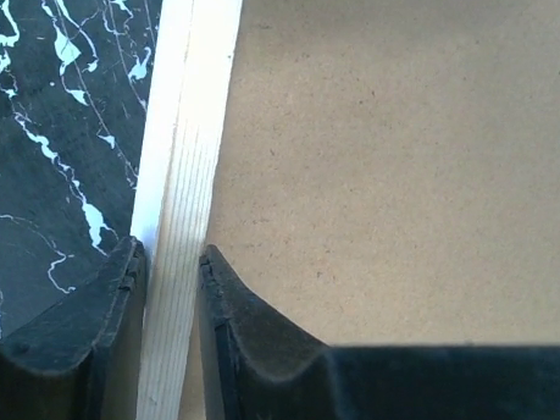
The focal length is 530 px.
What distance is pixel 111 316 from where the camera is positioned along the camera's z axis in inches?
3.40

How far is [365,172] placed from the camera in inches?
7.02

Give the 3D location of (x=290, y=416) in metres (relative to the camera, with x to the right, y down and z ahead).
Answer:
(0.001, 0.015, 0.041)

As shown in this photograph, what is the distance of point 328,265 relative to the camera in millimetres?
179

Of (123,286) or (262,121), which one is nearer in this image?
(123,286)

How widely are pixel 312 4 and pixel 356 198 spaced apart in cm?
6.2

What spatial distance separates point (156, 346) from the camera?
0.162 meters

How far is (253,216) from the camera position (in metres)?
0.163

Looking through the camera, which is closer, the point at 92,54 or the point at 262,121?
the point at 262,121

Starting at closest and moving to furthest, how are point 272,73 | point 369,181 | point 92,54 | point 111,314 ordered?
point 111,314
point 272,73
point 369,181
point 92,54

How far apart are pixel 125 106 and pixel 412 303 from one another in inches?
8.17

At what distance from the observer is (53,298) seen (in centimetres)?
32.9

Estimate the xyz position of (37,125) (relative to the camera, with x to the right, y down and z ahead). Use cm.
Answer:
(-15.3, -5.4, 31.2)

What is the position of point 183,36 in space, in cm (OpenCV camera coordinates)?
(-2.4, -4.5, 13.1)

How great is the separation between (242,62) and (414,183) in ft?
0.237

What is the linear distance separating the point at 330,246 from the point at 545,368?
14.1 centimetres

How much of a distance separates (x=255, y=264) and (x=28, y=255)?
0.723ft

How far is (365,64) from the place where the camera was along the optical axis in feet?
0.560

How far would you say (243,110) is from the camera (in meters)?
0.153

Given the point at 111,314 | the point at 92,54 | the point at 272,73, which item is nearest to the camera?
the point at 111,314

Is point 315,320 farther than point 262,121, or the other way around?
point 315,320

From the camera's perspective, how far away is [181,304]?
0.518ft

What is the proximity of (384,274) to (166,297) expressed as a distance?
76mm
